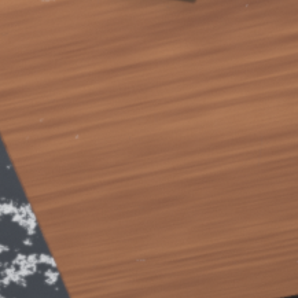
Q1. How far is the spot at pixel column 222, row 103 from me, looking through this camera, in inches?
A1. 18.5 in

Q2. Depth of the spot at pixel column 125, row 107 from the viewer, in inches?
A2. 18.6 in

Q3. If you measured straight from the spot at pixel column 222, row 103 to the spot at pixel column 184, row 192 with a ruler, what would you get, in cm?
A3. 6.5 cm

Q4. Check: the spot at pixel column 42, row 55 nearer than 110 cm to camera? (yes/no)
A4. yes

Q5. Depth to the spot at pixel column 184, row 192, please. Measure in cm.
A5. 50.5 cm

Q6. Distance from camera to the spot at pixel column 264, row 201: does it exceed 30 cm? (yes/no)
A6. yes

